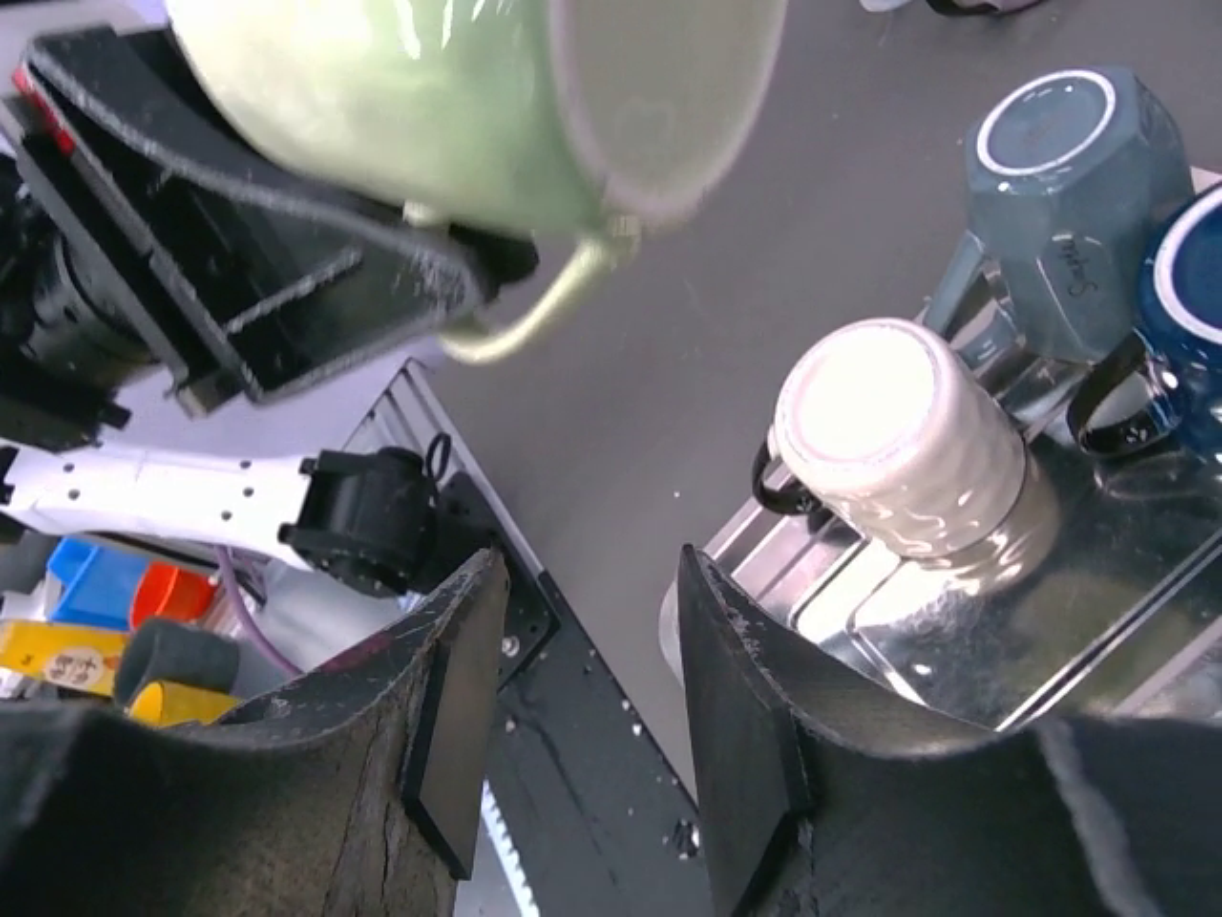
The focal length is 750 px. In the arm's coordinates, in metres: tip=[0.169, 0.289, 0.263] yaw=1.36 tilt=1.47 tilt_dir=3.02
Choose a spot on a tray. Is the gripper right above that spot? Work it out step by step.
Tray: pixel (1083, 610)
Where the gripper would land: (974, 761)
Offset right in the image ~ 0.057 m
Offset up in the image ~ 0.052 m
Image right, in the arm's axes = (cos(yaw), sin(yaw)) = (cos(1.36), sin(1.36)) = (0.209, 0.978)
Image up, in the arm's axes = (-sin(yaw), cos(yaw)) = (-0.978, 0.209)
Move = offset right * image right + offset up * image up = 0.057 * (0.209, 0.978) + 0.052 * (-0.978, 0.209) = (-0.039, 0.067) m
Goal = tip + move = (0.169, 0.289) + (-0.039, 0.067) = (0.130, 0.356) m
Length of the move = sqrt((-0.039)**2 + 0.067**2) = 0.078 m
Lined up (within 0.02 m)? 0.078 >= 0.02, so no
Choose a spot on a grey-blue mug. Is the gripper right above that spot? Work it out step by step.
Grey-blue mug: pixel (1079, 170)
Where the gripper would land: (974, 761)
Offset right in the image ~ 0.114 m
Offset up in the image ~ 0.168 m
Image right, in the arm's axes = (cos(yaw), sin(yaw)) = (cos(1.36), sin(1.36)) = (0.209, 0.978)
Image up, in the arm's axes = (-sin(yaw), cos(yaw)) = (-0.978, 0.209)
Move = offset right * image right + offset up * image up = 0.114 * (0.209, 0.978) + 0.168 * (-0.978, 0.209) = (-0.140, 0.147) m
Goal = tip + move = (0.169, 0.289) + (-0.140, 0.147) = (0.029, 0.436) m
Length of the move = sqrt((-0.140)**2 + 0.147**2) = 0.203 m
Lined up (within 0.02 m)? 0.203 >= 0.02, so no
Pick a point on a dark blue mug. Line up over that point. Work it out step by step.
Dark blue mug: pixel (1173, 348)
Where the gripper would land: (974, 761)
Offset right in the image ~ 0.117 m
Offset up in the image ~ 0.105 m
Image right, in the arm's axes = (cos(yaw), sin(yaw)) = (cos(1.36), sin(1.36)) = (0.209, 0.978)
Image up, in the arm's axes = (-sin(yaw), cos(yaw)) = (-0.978, 0.209)
Move = offset right * image right + offset up * image up = 0.117 * (0.209, 0.978) + 0.105 * (-0.978, 0.209) = (-0.078, 0.136) m
Goal = tip + move = (0.169, 0.289) + (-0.078, 0.136) = (0.091, 0.425) m
Length of the move = sqrt((-0.078)**2 + 0.136**2) = 0.157 m
Lined up already (within 0.02 m)? 0.157 >= 0.02, so no
